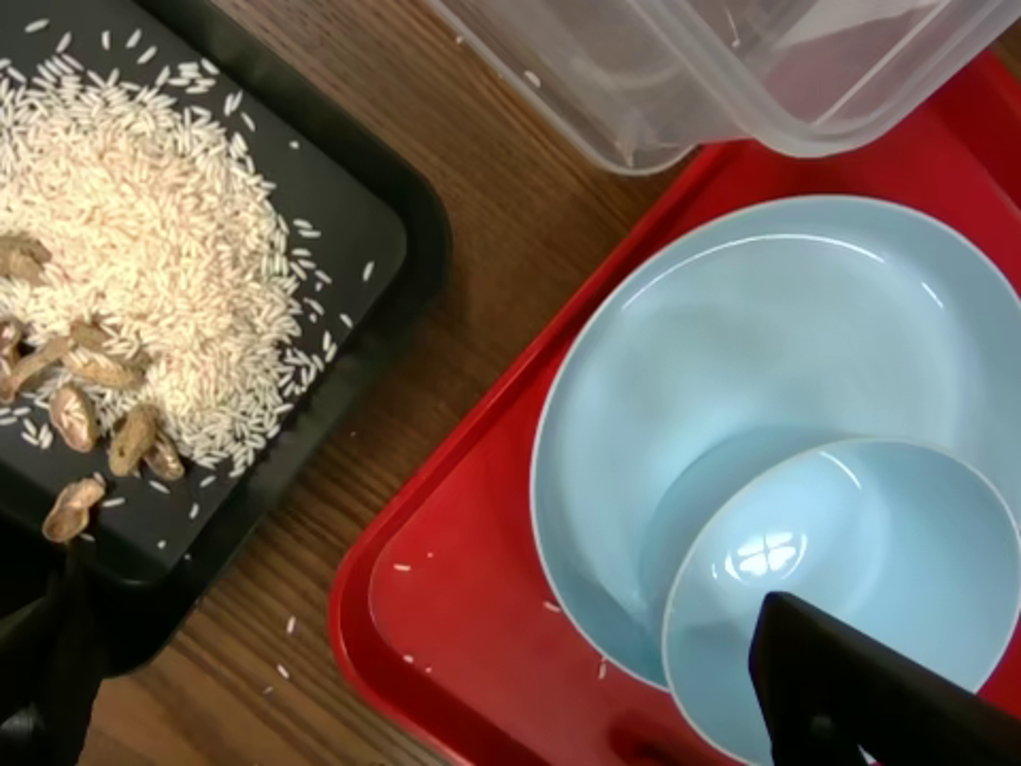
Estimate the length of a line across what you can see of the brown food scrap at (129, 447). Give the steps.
Real size ≈ 2.6 cm
Edge pixels: (115, 475), (150, 407)
Apparent size = sqrt((150 - 115)^2 + (475 - 407)^2) = 76 px
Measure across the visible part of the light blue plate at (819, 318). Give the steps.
Real size ≈ 18.1 cm
Edge pixels: (535, 524), (1020, 302)
Apparent size = sqrt((1020 - 535)^2 + (524 - 302)^2) = 533 px
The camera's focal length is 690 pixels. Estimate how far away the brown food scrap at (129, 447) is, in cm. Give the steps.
Depth = focal length * real size / apparent size = 690 * 2.6 / 76 = 23.6 cm
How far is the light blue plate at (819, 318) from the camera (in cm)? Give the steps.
Depth = focal length * real size / apparent size = 690 * 18.1 / 533 = 23.4 cm
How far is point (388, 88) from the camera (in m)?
0.222
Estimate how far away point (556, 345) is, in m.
0.235
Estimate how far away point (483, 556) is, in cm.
25.8
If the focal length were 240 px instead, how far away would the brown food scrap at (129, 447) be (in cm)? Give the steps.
Depth = focal length * real size / apparent size = 240 * 2.6 / 76 = 8.2 cm
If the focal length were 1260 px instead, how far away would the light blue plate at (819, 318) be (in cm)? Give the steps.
Depth = focal length * real size / apparent size = 1260 * 18.1 / 533 = 42.8 cm
